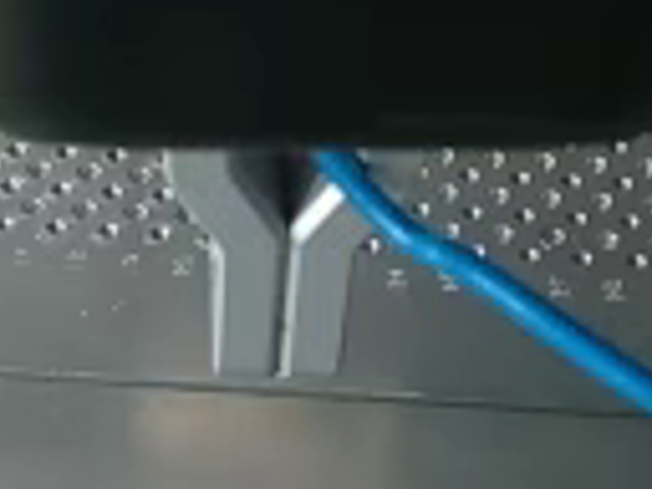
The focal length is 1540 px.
Question: Which of the spot at pixel <170, 471> and the spot at pixel <542, 191> is at the front, depth-wise? Use a full sentence.
Answer: Of the spot at pixel <170, 471> and the spot at pixel <542, 191>, the lower depth value goes to the spot at pixel <170, 471>.

Question: What's the camera's distance to the spot at pixel <369, 394>? I need it in mm. Use a full sentence.
Answer: The camera sees the spot at pixel <369, 394> at a depth of 544 millimetres.

Question: How far away from the viewer does the spot at pixel <634, 328> sit? I need it in mm. Use a full sentence.
Answer: From the viewpoint of this photo, the spot at pixel <634, 328> is 576 millimetres away.

Question: How far apart are the spot at pixel <496, 440> and the spot at pixel <170, 471> in real space, point to point? I need it in mm. Use a full sentence.
Answer: As the crow flies, the spot at pixel <496, 440> to the spot at pixel <170, 471> is 112 millimetres.

